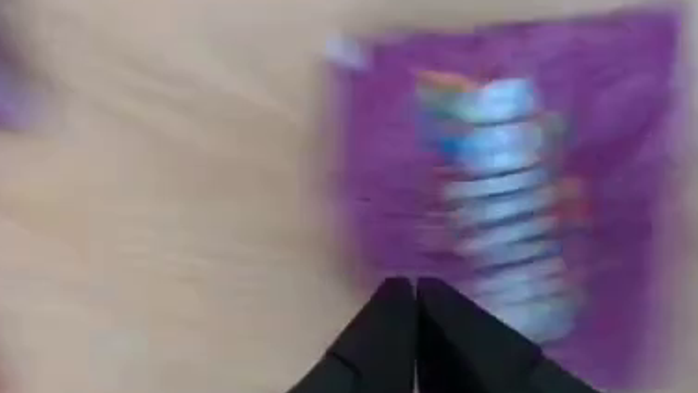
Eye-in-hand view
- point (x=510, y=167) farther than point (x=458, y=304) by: 2.7 centimetres
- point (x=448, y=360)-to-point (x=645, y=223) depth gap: 4.2 centimetres
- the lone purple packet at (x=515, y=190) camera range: 12.1 centimetres
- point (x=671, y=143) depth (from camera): 12.0 centimetres
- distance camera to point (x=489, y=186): 12.1 centimetres
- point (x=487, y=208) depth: 12.2 centimetres
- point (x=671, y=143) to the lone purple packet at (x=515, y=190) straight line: 3.3 centimetres
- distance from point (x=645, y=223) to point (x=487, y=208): 3.3 centimetres
